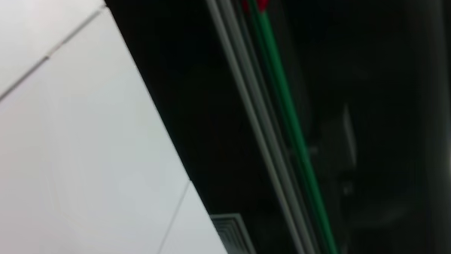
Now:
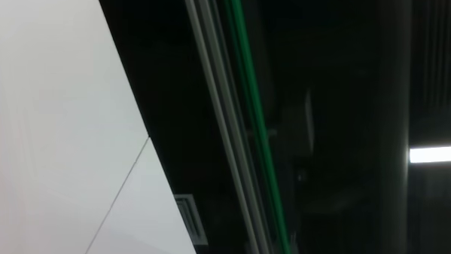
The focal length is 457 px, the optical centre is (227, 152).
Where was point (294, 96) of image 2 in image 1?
[332, 113]
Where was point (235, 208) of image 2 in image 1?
[282, 226]
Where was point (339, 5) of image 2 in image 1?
[371, 22]
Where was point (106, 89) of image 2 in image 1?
[149, 147]
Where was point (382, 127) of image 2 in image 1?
[426, 136]
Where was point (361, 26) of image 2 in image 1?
[395, 40]
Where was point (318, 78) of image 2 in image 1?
[356, 93]
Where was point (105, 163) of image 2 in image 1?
[152, 213]
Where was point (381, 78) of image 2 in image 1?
[420, 89]
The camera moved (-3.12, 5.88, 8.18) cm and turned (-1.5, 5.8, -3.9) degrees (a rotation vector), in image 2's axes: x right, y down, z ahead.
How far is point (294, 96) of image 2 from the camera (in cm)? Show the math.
In image 1: (332, 113)
Lens distortion: small
With the camera's turn undone = (332, 113) rotated by (1.5, -5.8, 3.9) degrees = (287, 107)
Disparity in y = 107 − 96 = 11 px
Pixels from centre = 107 − 152 = -45 px
Depth = (focal length × move down − pixels from centre × move ahead) ÷ disparity = (457 × 5.88 − (-45) × 8.18) ÷ 11 = (2687.16 − (-368.1)) ÷ 11 = 3055.26 ÷ 11 = 277.8 cm
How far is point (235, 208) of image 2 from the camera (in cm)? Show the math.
In image 1: (282, 226)
Lens distortion: small
With the camera's turn undone = (282, 226) rotated by (1.5, -5.8, 3.9) degrees = (231, 215)
Disparity in y = 215 − 208 = 7 px, too small to triangulate
Estimated depth ≈ 320.1 cm
